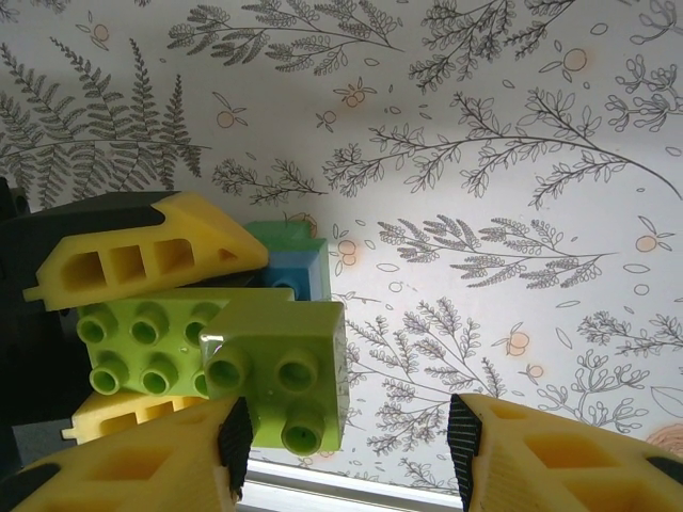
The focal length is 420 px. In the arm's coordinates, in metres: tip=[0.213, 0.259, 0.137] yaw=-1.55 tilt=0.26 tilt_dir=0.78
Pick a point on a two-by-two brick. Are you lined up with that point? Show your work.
Two-by-two brick: at (281, 368)
Where the gripper would land: (351, 409)
Offset right in the picture ~ -0.015 m
Offset up in the picture ~ 0.010 m
Picture right, in the arm's axes = (cos(yaw), sin(yaw)) = (cos(-1.55), sin(-1.55)) = (0.021, -1.000)
Picture up, in the arm's axes = (-sin(yaw), cos(yaw)) = (1.000, 0.021)
Move = offset right * picture right + offset up * picture up = -0.015 * (0.021, -1.000) + 0.010 * (1.000, 0.021) = (0.010, 0.015) m
Goal = tip + move = (0.213, 0.259) + (0.010, 0.015) = (0.223, 0.274) m
Length of the move = sqrt(0.010**2 + 0.015**2) = 0.018 m
Lined up (within 0.02 m)? 0.018 < 0.02, so yes
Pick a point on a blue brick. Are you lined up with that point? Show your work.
Blue brick: at (299, 272)
Where the gripper would land: (351, 409)
Offset right in the picture ~ -0.025 m
Offset up in the picture ~ 0.018 m
Picture right, in the arm's axes = (cos(yaw), sin(yaw)) = (cos(-1.55), sin(-1.55)) = (0.021, -1.000)
Picture up, in the arm's axes = (-sin(yaw), cos(yaw)) = (1.000, 0.021)
Move = offset right * picture right + offset up * picture up = -0.025 * (0.021, -1.000) + 0.018 * (1.000, 0.021) = (0.017, 0.025) m
Goal = tip + move = (0.213, 0.259) + (0.017, 0.025) = (0.230, 0.284) m
Length of the move = sqrt(0.017**2 + 0.025**2) = 0.030 m
Lined up (within 0.02 m)? 0.030 >= 0.02, so no
